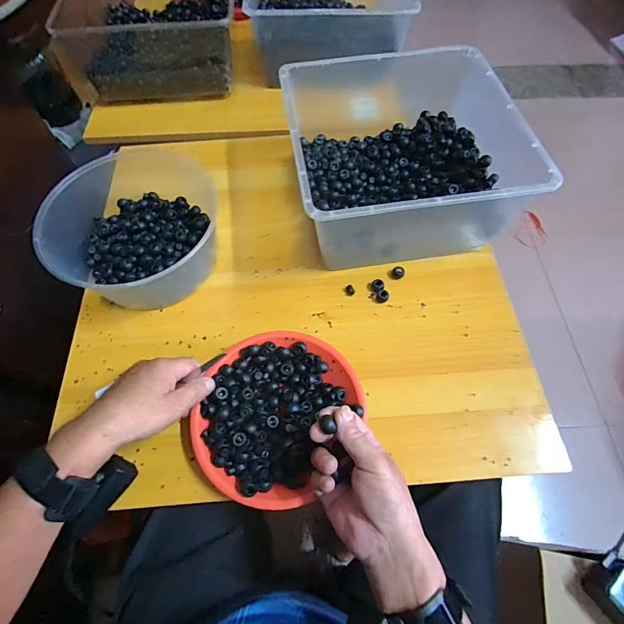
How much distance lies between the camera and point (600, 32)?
1.444 meters

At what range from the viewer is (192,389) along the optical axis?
0.407 m

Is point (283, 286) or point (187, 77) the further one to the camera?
point (187, 77)

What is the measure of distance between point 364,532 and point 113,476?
24.5 centimetres

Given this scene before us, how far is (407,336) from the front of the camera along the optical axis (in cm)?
50.3

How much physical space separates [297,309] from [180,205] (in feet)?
0.791

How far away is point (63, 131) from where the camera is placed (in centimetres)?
122.2

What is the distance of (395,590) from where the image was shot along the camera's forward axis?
302 mm

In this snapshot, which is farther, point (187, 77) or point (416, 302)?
point (187, 77)

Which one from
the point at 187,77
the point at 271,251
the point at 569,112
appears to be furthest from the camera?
the point at 569,112

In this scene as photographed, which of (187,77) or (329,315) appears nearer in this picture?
(329,315)

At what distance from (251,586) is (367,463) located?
0.220 meters

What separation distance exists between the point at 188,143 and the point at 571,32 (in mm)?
1751

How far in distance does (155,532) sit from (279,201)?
0.483 m

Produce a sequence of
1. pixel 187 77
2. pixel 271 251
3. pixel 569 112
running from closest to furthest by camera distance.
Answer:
pixel 271 251, pixel 187 77, pixel 569 112

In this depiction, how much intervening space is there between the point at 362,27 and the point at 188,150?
1.184 feet

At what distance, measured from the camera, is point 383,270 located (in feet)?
1.769

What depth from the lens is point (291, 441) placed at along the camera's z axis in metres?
0.422

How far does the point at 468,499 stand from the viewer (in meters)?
0.422

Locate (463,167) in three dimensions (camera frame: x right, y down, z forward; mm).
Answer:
(220, -210, 549)

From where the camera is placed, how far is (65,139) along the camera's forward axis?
1.205m

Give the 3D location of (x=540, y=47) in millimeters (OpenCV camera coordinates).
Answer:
(1000, -1159, 1653)

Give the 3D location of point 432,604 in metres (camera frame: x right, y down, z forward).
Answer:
(0.094, 0.228, 0.294)
